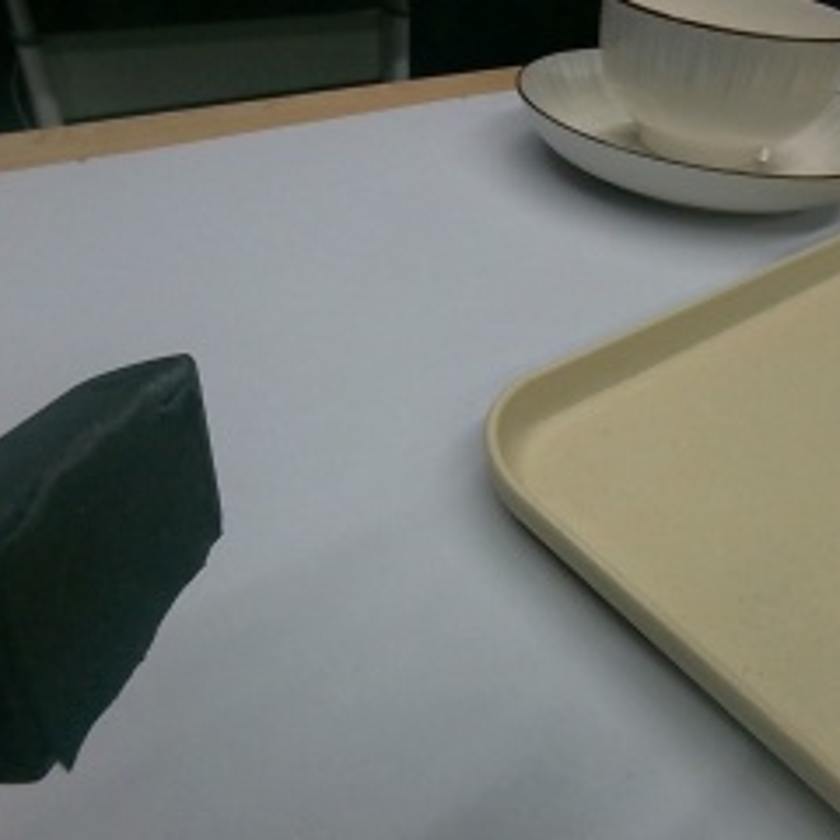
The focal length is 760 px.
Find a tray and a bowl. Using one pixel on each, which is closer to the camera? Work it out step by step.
Tray: at (722, 453), depth ≈ 20.4 cm
Bowl: at (726, 68), depth ≈ 29.9 cm
Comparison: 20.4 < 29.9
Closer: tray
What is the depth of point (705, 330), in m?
0.247
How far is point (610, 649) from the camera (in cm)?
15.5
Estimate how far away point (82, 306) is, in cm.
22.9
